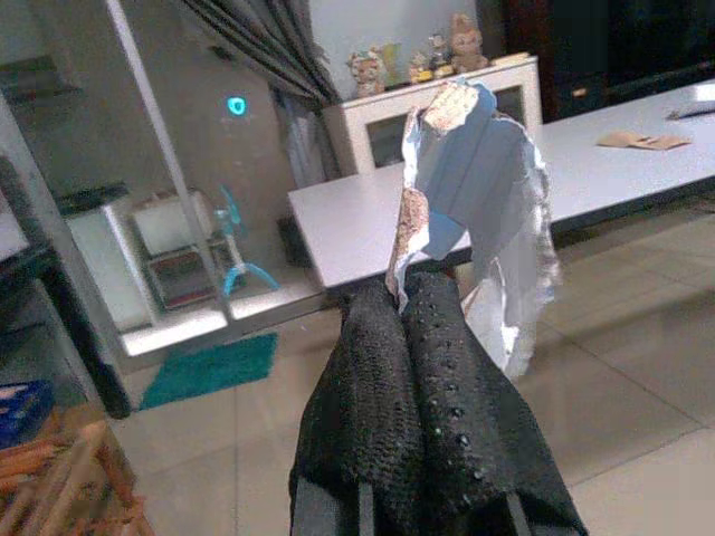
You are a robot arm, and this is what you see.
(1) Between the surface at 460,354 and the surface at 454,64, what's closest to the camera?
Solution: surface at 460,354
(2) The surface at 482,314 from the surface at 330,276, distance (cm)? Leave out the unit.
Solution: 43.5
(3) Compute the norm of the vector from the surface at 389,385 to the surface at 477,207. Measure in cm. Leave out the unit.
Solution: 8.4
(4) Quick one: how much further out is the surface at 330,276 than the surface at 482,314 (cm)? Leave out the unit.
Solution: 42.9
